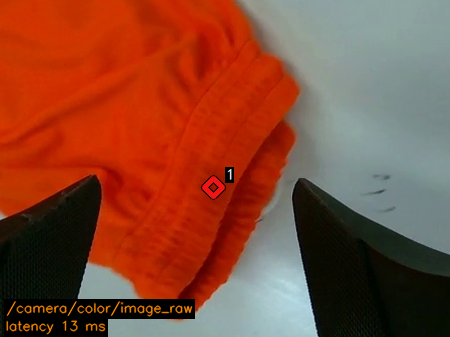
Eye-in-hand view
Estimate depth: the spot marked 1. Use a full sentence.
From where the picture was taken, the spot marked 1 is about 234 mm away.
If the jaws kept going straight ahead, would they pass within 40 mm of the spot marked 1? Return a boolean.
False
